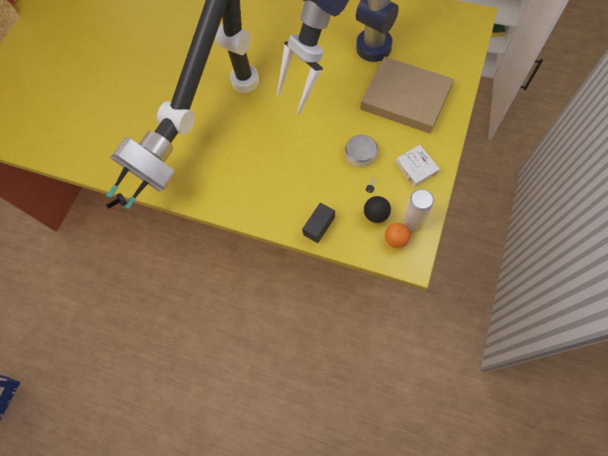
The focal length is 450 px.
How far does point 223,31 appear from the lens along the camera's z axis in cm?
114.5

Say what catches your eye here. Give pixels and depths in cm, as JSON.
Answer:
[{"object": "box", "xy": [406, 94], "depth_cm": 122.6}, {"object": "ball", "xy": [377, 209], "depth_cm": 107.8}]

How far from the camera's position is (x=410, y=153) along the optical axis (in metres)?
1.170

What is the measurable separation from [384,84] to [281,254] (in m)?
0.949

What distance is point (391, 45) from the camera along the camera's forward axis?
1.299m

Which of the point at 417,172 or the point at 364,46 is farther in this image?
the point at 364,46

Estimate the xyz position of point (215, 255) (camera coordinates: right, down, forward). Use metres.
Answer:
(-0.389, 0.122, 1.999)

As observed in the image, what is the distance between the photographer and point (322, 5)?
2.941 ft

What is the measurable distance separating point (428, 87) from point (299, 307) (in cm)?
102.9

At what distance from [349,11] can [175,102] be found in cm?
66.2

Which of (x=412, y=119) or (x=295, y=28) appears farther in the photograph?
(x=295, y=28)

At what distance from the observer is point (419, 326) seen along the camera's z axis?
1822 millimetres

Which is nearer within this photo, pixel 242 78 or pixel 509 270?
pixel 242 78

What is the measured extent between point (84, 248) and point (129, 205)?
3.914ft

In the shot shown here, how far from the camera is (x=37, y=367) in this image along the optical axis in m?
1.873

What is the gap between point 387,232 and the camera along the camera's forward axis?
3.518 ft

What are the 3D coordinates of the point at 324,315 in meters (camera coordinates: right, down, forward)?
(0.083, 0.357, 1.867)

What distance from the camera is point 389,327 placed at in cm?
182.8
